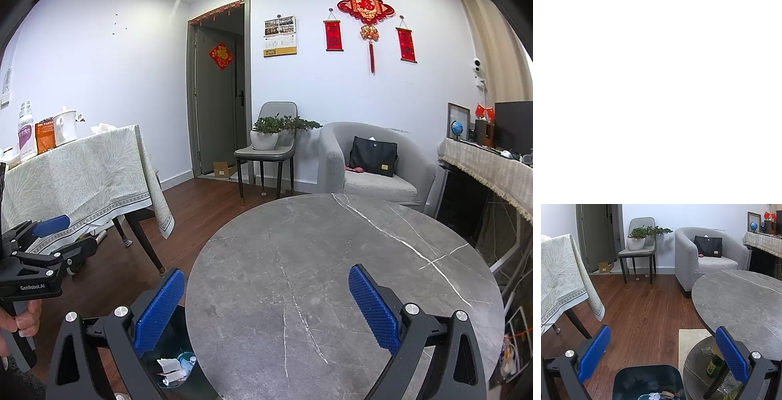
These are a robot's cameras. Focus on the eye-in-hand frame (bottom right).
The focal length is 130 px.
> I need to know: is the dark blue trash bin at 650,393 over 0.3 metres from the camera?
yes
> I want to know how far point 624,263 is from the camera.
187.8 centimetres
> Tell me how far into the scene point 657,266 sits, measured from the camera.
184.2 centimetres
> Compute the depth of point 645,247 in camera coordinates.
150.6 centimetres
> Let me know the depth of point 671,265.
180.8 centimetres
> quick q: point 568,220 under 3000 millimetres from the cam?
yes
